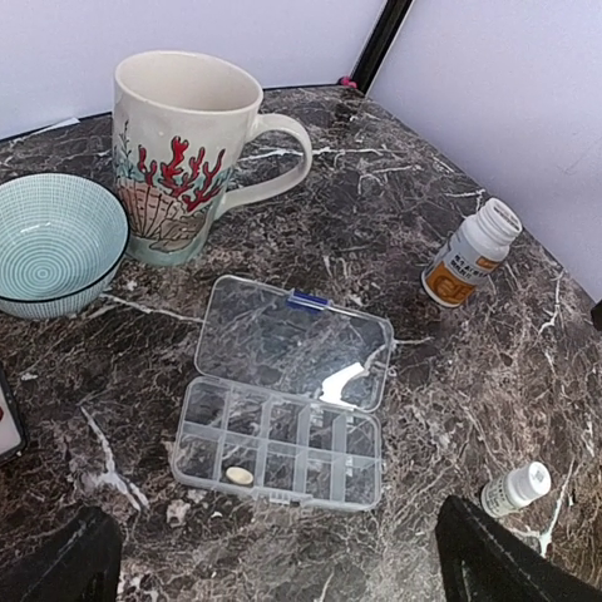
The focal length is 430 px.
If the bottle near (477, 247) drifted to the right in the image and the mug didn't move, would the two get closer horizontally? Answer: no
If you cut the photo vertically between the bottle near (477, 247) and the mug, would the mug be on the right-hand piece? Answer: no
